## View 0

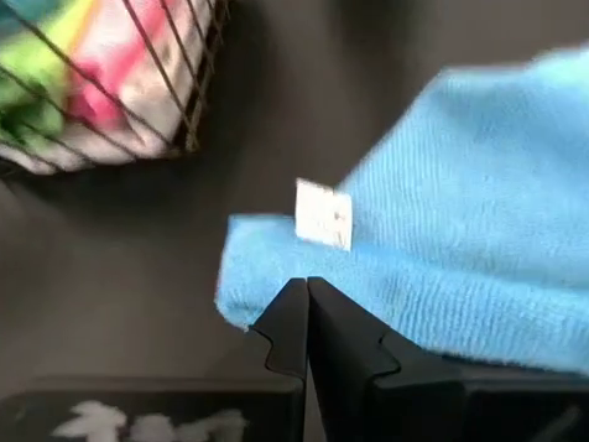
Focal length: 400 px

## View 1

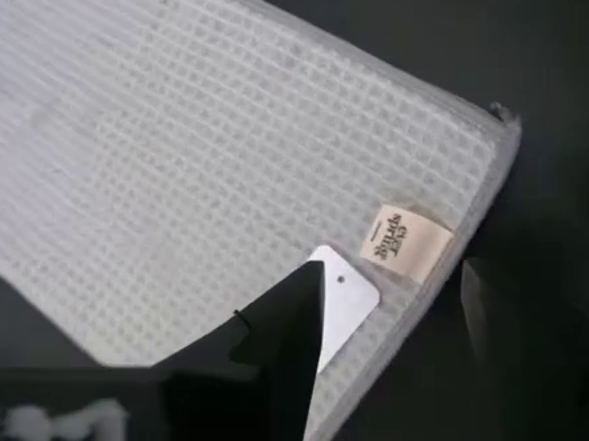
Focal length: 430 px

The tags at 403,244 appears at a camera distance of 17.8 centimetres.
